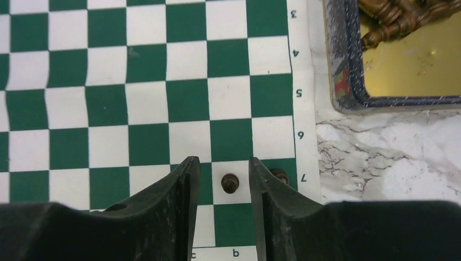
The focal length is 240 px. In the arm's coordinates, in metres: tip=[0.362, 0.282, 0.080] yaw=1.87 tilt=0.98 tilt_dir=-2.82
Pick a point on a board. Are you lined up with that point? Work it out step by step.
Board: pixel (146, 82)
Spot straight below the gripper: (227, 160)
Offset right in the image: about -0.074 m
Offset up in the image: about 0.070 m
Image right, in the arm's axes = (cos(yaw), sin(yaw)) = (cos(1.87), sin(1.87)) = (-0.295, 0.956)
Image up, in the arm's axes = (-sin(yaw), cos(yaw)) = (-0.956, -0.295)
Move = offset right * image right + offset up * image up = -0.074 * (-0.295, 0.956) + 0.070 * (-0.956, -0.295) = (-0.045, -0.091) m
Goal = tip + move = (0.362, 0.282) + (-0.045, -0.091) = (0.317, 0.191) m
Length of the move = sqrt((-0.045)^2 + (-0.091)^2) = 0.102 m
Lined up (within 0.02 m)? 0.102 >= 0.02, so no
